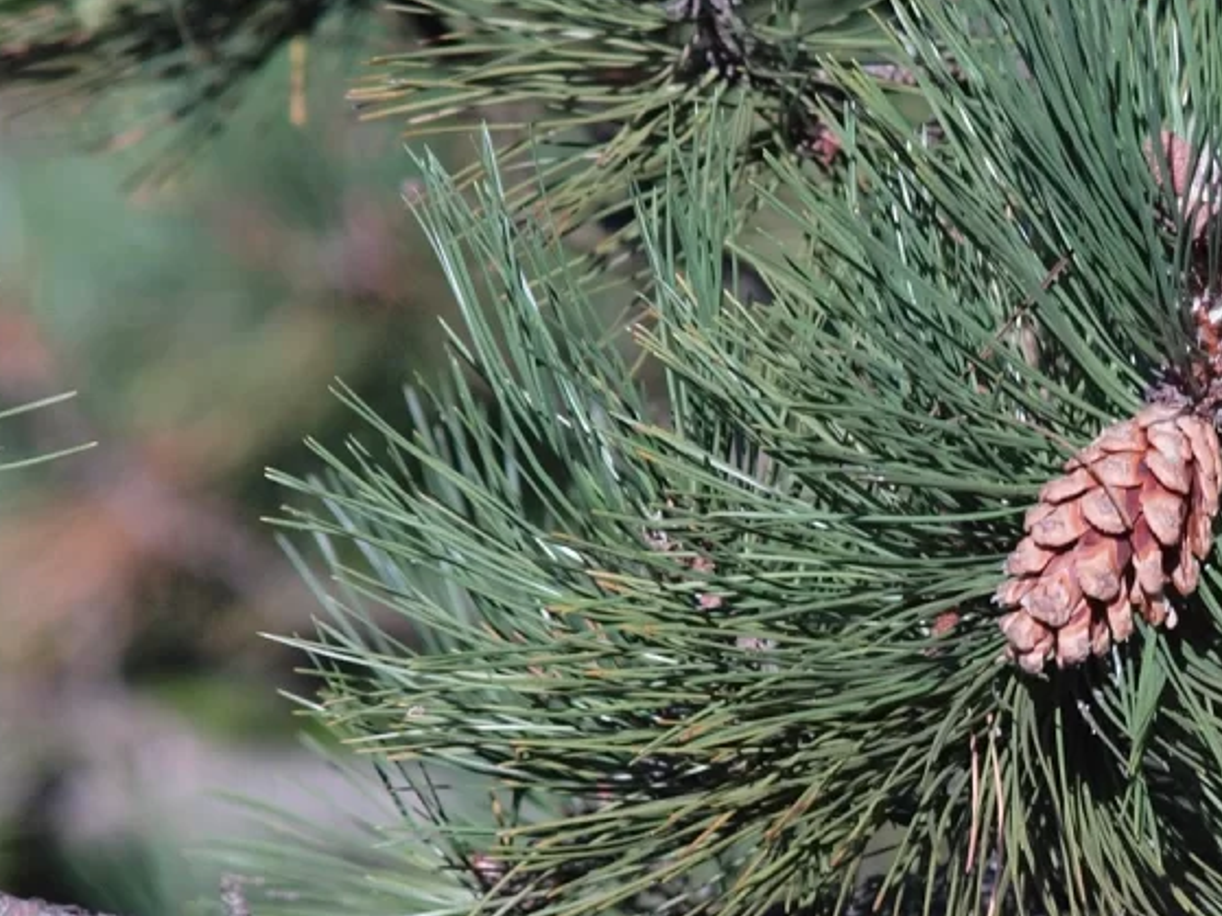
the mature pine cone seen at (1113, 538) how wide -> Approximately 3.8 centimetres
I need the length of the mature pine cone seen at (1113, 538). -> Approximately 6.5 centimetres
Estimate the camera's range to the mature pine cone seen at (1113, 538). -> Approximately 77.1 centimetres
